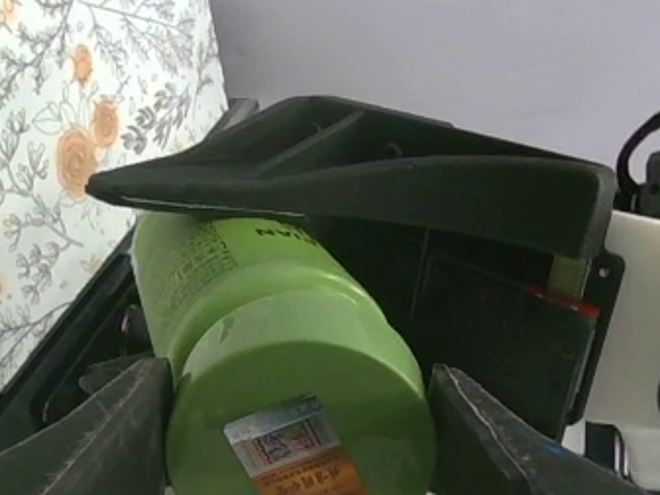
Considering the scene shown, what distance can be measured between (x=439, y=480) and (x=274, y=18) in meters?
0.562

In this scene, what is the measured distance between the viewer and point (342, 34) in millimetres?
643

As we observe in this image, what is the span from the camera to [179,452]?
13.2 centimetres

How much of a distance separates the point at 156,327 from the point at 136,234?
0.167ft

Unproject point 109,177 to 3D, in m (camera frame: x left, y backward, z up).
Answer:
(0.054, -0.189, 0.017)

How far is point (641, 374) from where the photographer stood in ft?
0.655

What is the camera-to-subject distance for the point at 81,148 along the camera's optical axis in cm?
43.6

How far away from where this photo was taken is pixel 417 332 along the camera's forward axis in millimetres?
223

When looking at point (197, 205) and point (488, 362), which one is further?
point (488, 362)

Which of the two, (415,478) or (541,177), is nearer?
(415,478)

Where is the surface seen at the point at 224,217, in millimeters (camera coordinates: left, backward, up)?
(26, -189, 7)

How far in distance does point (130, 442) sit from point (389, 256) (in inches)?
4.92

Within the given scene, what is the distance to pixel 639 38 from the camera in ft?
1.951

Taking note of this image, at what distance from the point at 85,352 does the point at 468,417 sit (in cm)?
35.8

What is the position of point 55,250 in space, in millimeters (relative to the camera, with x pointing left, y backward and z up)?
(148, -413, -2)

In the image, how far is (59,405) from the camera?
410mm

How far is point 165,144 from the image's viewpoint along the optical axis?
539 millimetres

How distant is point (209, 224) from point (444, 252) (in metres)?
0.068

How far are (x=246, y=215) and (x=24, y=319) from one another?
24.3cm

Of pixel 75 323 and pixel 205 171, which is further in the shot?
pixel 75 323

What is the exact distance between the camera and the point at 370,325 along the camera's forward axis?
140mm

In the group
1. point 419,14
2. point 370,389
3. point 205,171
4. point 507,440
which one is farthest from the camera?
point 419,14

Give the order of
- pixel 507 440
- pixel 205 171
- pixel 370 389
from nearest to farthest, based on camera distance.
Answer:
pixel 507 440, pixel 370 389, pixel 205 171
